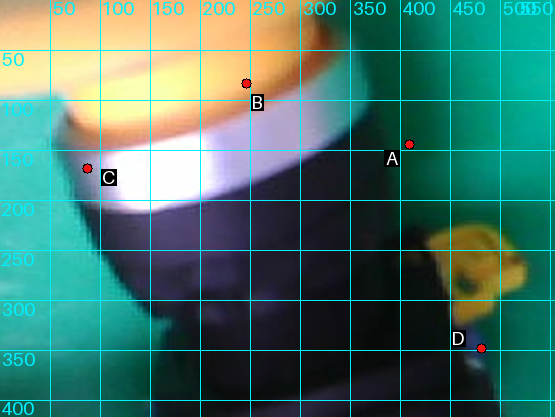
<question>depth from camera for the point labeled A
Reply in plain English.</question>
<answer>From the viewpoint of this photo, the point labeled A is 120 millimeters away.</answer>
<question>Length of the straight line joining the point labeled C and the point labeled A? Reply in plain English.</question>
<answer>Measured in 3D, the distance from the point labeled C to the point labeled A is 44 millimeters.</answer>
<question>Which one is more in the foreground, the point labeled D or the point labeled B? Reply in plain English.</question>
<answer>Of the point labeled D and the point labeled B, the lower depth value goes to the point labeled B.</answer>
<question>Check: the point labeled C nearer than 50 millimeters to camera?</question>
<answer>No.</answer>
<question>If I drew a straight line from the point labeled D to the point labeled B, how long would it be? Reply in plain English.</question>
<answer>In the real scene, the point labeled D and the point labeled B are separated by 56 millimeters, point to point.</answer>
